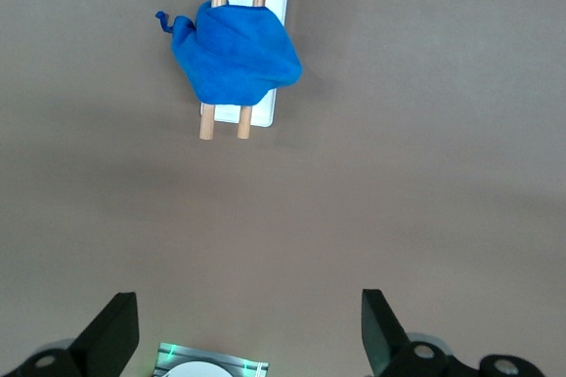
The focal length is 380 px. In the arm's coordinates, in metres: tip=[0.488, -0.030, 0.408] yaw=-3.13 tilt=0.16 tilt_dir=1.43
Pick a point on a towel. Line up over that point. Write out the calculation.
Towel: at (238, 58)
Where the gripper would land: (275, 129)
Gap right in the image ≈ -0.036 m
Gap up in the image ≈ 0.103 m
Image right, in the arm's axes = (cos(yaw), sin(yaw)) = (cos(-3.13), sin(-3.13)) = (-1.000, -0.012)
Image up, in the arm's axes = (-sin(yaw), cos(yaw)) = (0.012, -1.000)
Move = gap right · image right + gap up · image up = -0.036 · (-1.000, -0.012) + 0.103 · (0.012, -1.000) = (0.037, -0.103) m
Target = tip + move = (0.488, -0.030) + (0.037, -0.103) = (0.525, -0.133) m
Length of the move = √(0.037² + (-0.103)²) = 0.109 m
Already lined up (within 0.02 m)? 0.109 ≥ 0.02, so no
